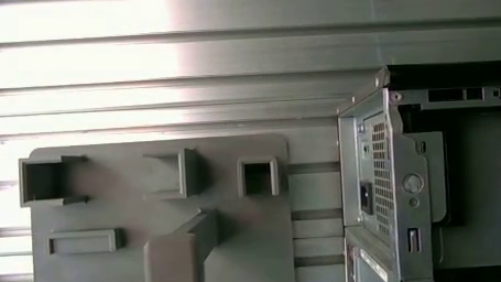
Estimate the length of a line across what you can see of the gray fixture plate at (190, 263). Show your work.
Real size ≈ 21.4 cm
Edges: (35, 273), (291, 257)
Apparent size = √((291 - 35)² + (273 - 257)²) = 256 px
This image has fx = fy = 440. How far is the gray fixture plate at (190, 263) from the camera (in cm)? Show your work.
Distance from the camera = focal length × real size / apparent size = 440 × 21.4 / 256 = 36.8 cm
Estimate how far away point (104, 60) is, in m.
0.375
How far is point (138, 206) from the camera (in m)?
0.364
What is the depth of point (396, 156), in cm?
20.6
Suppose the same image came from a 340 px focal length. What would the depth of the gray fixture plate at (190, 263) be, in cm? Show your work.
Distance from the camera = focal length × real size / apparent size = 340 × 21.4 / 256 = 28.4 cm
